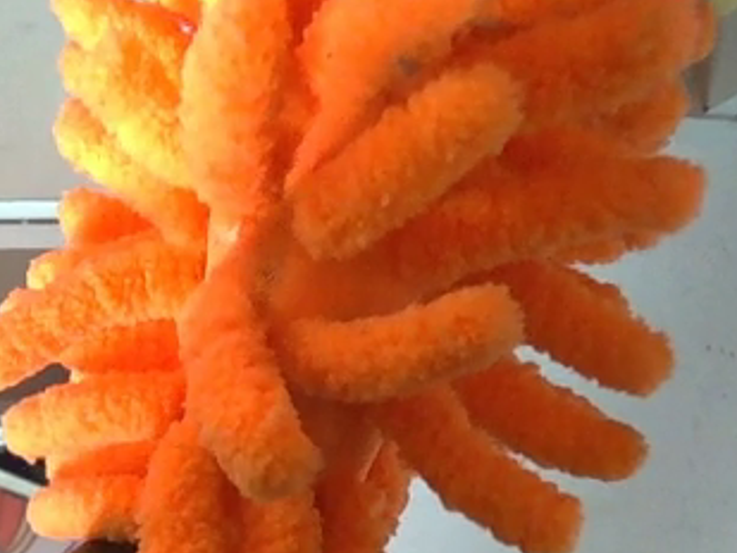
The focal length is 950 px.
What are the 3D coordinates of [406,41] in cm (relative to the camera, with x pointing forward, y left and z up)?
(9.0, -0.3, 2.1)

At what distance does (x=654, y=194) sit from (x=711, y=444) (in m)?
0.330

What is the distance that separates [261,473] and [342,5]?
44 mm

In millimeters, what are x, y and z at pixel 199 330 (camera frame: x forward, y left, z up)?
(92, 17, -5)

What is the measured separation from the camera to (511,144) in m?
0.103

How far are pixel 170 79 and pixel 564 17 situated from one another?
4.1 cm

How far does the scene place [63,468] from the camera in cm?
11.0

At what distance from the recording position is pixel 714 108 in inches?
10.10

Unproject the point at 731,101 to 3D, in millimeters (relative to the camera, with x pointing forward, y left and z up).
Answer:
(254, -90, 43)

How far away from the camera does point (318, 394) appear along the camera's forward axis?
0.310 ft

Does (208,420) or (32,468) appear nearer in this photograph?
(208,420)

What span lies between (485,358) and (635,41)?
0.036 m

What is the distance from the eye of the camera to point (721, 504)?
1.307 feet

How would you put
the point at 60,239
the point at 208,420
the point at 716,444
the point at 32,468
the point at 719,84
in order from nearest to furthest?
the point at 208,420 < the point at 60,239 < the point at 719,84 < the point at 716,444 < the point at 32,468

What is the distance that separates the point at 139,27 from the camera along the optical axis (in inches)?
4.08

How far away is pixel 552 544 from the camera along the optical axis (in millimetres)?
103

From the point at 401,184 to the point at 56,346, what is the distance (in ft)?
0.146

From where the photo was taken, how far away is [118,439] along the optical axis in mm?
105

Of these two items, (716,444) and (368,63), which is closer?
(368,63)

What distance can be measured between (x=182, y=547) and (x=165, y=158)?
0.136 ft

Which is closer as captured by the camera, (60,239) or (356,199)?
(356,199)

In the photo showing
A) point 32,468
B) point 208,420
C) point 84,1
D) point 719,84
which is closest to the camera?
point 208,420

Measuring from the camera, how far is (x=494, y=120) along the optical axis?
0.092 m
